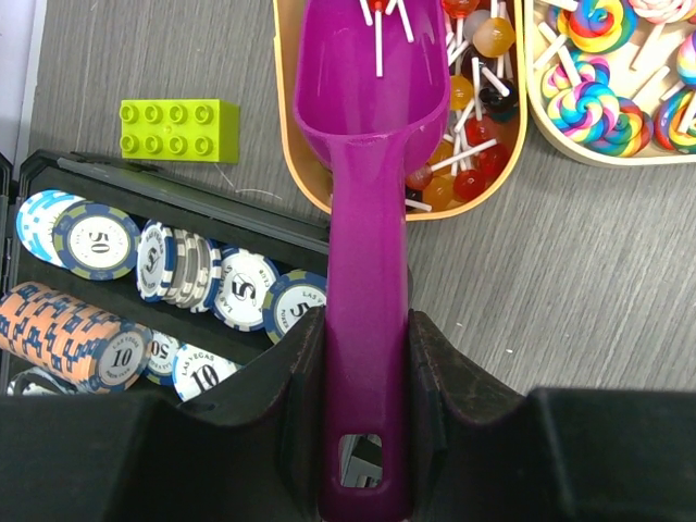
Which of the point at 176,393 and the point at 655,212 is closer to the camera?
the point at 655,212

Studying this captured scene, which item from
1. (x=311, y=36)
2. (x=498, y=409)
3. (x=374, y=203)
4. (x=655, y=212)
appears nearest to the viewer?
(x=498, y=409)

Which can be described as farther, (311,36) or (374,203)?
(311,36)

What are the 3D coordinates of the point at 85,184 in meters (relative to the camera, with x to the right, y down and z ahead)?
(-0.130, -0.038, 0.239)

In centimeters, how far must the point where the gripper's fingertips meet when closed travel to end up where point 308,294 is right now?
6.4

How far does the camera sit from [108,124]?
0.962 feet

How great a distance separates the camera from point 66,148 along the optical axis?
306mm

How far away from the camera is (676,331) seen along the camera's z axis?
20.0 centimetres

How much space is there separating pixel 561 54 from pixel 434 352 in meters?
0.153

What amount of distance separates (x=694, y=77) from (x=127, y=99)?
28.8 centimetres

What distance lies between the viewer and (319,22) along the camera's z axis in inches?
6.70

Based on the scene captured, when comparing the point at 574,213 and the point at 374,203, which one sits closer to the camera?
the point at 374,203

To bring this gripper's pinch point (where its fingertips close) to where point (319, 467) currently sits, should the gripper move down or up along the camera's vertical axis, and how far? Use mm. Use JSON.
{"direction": "down", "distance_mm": 29}

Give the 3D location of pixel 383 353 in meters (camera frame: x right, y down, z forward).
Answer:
(0.009, 0.023, 0.116)

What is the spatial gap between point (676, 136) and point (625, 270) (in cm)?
6.0

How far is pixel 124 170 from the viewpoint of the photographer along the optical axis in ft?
0.820

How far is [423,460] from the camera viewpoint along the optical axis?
0.281ft

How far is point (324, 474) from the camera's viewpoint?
0.352 feet

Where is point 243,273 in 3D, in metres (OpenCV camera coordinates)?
(-0.049, 0.006, 0.223)

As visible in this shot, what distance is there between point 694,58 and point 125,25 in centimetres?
29.0

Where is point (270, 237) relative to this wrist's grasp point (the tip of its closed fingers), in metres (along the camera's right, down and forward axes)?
(-0.039, -0.029, 0.058)

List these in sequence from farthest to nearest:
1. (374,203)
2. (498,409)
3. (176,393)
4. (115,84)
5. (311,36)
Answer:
(115,84)
(176,393)
(311,36)
(374,203)
(498,409)

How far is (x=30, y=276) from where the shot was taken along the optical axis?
0.258m

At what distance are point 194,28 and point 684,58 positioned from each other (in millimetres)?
239

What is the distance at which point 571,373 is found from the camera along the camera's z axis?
21.8 cm

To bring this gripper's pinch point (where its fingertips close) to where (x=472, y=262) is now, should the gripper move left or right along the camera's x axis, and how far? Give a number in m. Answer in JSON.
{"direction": "right", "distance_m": 0.056}

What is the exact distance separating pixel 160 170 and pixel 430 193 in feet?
0.546
